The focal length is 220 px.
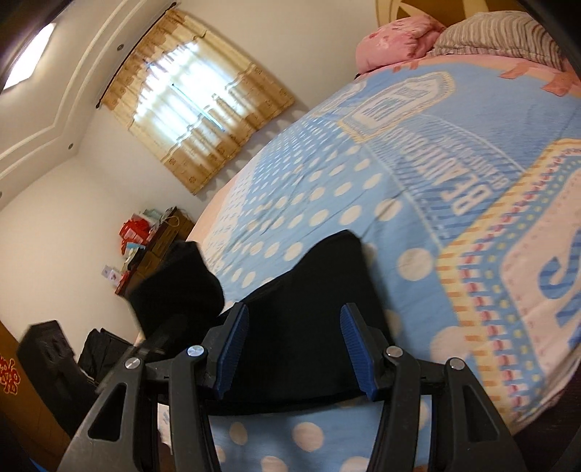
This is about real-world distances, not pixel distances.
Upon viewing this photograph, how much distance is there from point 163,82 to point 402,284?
9.023ft

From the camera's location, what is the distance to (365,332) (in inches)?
3.45

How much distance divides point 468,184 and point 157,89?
9.125 ft

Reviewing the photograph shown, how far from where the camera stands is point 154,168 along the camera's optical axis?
220.7cm

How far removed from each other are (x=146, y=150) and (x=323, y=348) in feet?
9.507

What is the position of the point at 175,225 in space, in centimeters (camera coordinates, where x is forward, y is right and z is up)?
(236.2, -137.8, 29.5)

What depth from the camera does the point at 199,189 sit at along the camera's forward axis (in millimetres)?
2377

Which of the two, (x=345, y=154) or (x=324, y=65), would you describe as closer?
(x=345, y=154)

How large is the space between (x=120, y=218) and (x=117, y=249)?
468 millimetres

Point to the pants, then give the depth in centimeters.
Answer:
(309, 309), 18.8 centimeters

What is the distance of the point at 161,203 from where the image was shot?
98.43 inches

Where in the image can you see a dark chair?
(98,349)

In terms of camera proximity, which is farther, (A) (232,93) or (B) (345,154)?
(A) (232,93)

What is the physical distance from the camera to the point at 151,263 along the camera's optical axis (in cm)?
184.8

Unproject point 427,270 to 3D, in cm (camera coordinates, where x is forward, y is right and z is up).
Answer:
(15.4, 10.7, -1.6)

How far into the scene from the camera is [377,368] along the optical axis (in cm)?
6.8

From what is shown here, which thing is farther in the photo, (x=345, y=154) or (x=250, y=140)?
(x=250, y=140)

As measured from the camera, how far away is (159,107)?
1753 mm

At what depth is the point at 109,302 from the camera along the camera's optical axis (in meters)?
1.694
